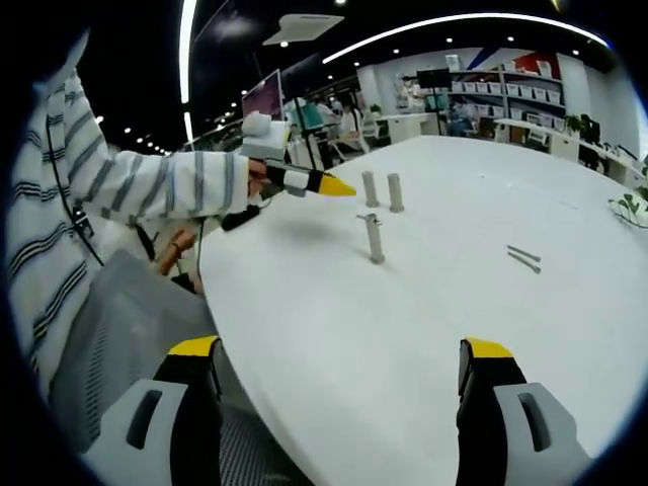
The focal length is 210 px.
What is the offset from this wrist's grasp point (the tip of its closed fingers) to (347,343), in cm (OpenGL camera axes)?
(0.8, -2.6, -5.6)

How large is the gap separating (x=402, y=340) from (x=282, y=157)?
0.28 metres

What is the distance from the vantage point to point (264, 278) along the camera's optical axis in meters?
0.29

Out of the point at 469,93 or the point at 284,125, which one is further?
the point at 469,93

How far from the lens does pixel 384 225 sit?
0.33 meters

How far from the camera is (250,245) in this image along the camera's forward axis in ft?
1.27

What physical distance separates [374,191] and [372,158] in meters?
0.40

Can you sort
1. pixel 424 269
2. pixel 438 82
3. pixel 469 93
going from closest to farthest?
pixel 424 269 → pixel 438 82 → pixel 469 93

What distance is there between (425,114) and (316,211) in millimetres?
3732

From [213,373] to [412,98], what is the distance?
16.373 ft

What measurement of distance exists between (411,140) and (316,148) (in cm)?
139.3

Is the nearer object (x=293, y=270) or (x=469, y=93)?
(x=293, y=270)

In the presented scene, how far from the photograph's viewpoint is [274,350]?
191mm

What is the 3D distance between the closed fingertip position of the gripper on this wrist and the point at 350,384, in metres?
0.06

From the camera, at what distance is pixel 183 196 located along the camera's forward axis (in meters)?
0.25

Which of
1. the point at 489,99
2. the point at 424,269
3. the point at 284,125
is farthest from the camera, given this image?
the point at 489,99

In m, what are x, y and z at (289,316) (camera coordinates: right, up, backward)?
(-0.050, -0.076, -0.225)

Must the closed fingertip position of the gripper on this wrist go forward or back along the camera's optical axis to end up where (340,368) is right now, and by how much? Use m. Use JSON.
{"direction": "forward", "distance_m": 0.038}

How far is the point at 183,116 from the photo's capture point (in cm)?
341.4

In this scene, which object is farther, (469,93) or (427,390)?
(469,93)

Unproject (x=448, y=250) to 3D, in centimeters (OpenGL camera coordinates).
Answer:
(14.5, -0.4, -24.7)

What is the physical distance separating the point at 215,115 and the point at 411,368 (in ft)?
18.93

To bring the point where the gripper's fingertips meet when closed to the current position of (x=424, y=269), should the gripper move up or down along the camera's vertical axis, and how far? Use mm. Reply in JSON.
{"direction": "up", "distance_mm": 36}

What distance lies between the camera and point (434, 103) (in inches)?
111.27

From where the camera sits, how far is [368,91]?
14.936ft

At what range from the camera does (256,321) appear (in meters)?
0.23

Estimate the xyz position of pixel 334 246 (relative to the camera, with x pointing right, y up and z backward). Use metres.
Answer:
(0.000, 0.001, -0.316)
